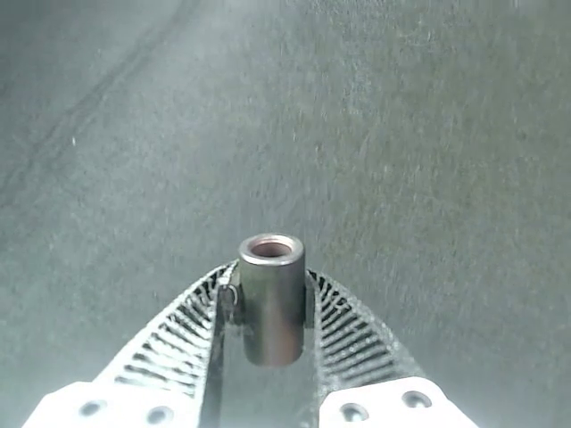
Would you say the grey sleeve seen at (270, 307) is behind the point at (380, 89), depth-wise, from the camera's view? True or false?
false
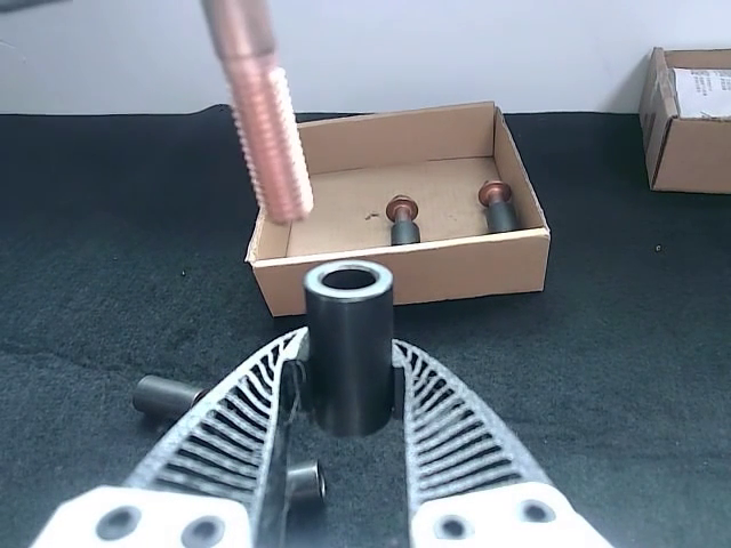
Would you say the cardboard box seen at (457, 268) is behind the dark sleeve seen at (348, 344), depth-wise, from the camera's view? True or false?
true
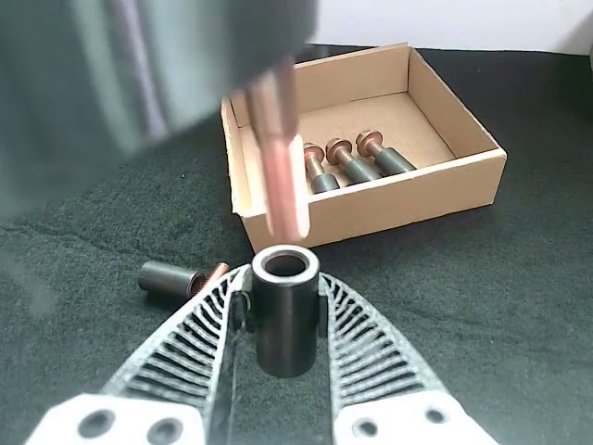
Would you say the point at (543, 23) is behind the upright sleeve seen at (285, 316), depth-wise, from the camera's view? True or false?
true
